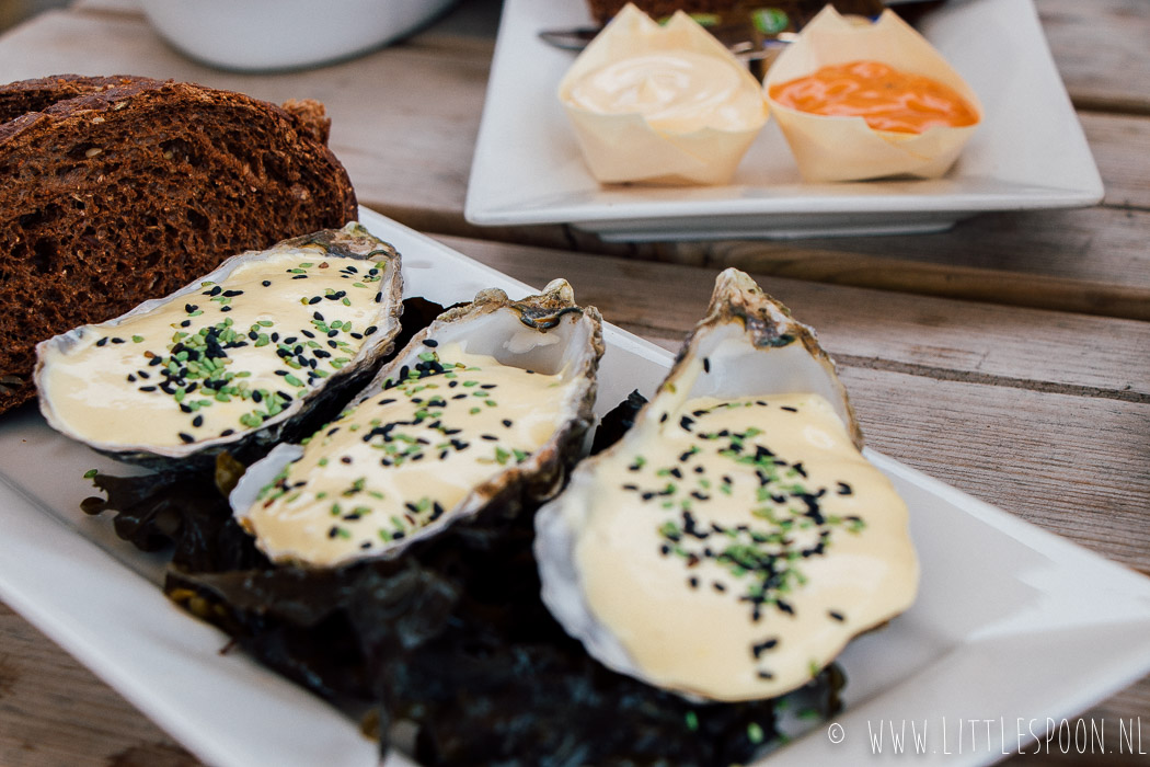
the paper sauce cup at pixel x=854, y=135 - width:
63 mm
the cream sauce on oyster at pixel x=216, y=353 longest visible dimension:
79 mm
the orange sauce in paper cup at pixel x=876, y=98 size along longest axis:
68 mm
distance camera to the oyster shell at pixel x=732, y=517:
255 mm
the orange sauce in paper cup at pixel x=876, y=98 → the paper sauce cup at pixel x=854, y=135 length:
40 mm
